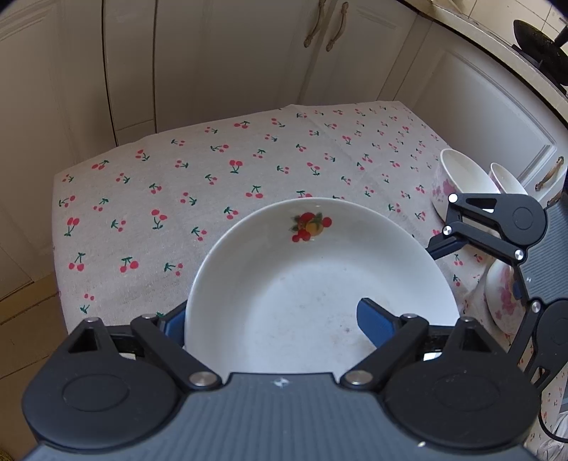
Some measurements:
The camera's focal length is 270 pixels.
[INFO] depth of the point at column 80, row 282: 5.5 in.
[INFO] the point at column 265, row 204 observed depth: 8.3 in.
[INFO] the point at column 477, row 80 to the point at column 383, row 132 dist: 21.5 in.
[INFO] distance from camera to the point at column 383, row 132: 13.2 in.
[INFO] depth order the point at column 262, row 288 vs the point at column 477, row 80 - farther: The point at column 477, row 80.
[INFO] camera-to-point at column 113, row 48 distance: 10.5 in.
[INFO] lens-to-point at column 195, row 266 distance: 6.6 in.
